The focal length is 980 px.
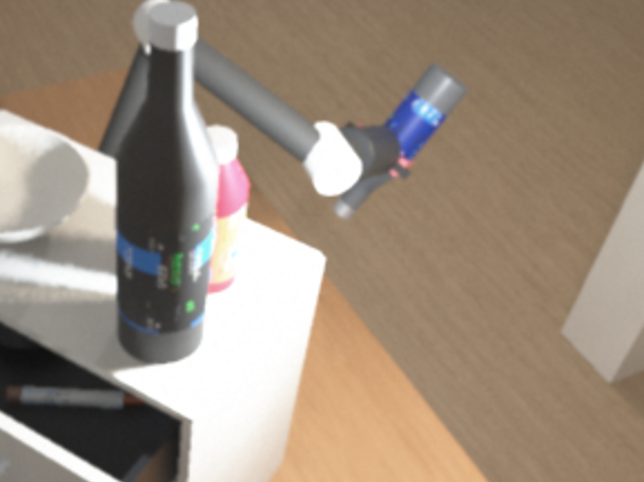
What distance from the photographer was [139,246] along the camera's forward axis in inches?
27.99

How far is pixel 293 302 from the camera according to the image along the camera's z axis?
0.886 m

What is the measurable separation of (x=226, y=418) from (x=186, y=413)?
0.286 ft

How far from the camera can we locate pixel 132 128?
0.674 m

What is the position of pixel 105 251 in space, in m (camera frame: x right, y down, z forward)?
(-0.198, 0.008, 0.887)

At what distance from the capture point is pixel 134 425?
875 millimetres

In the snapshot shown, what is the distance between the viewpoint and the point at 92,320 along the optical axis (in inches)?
32.40

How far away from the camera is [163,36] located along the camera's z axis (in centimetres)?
61.9

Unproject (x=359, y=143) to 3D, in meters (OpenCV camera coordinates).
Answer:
(0.041, -0.110, 1.149)

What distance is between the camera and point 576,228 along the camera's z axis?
2728 millimetres

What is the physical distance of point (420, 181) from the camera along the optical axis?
2.789m

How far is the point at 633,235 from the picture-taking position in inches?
84.97

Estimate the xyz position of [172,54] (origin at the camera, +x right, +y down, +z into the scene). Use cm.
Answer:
(-9.5, -11.9, 62.8)
